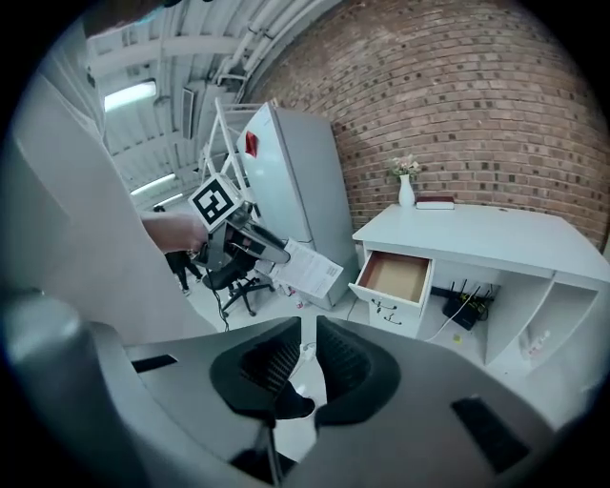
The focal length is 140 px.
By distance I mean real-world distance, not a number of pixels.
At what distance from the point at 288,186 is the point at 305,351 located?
46.11 inches

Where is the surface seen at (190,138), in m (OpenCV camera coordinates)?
(-2.023, -1.843, 1.773)

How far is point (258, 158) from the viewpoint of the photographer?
899mm

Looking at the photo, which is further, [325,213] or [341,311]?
[341,311]

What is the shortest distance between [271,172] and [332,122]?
762mm

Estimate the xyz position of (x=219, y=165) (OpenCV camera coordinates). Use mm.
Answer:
(-1489, -1359, 2093)

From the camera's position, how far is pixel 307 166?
88.6 cm

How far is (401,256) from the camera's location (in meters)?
0.733

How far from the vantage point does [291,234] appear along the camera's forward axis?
41.95 inches

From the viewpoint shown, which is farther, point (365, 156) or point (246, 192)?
point (246, 192)

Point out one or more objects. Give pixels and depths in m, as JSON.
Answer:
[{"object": "open drawer", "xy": [396, 276], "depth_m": 0.679}, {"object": "grey fridge", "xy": [294, 191], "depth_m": 0.845}, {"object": "packet", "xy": [311, 269], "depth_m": 0.299}]

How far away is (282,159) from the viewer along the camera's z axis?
0.765m

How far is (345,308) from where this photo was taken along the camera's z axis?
125.5cm

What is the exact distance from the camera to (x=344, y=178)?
123.6cm

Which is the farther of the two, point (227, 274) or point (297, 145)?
point (227, 274)

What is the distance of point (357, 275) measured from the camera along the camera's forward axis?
158.2 centimetres

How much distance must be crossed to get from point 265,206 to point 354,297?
1184 millimetres

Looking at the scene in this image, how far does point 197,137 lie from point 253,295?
11.540 ft
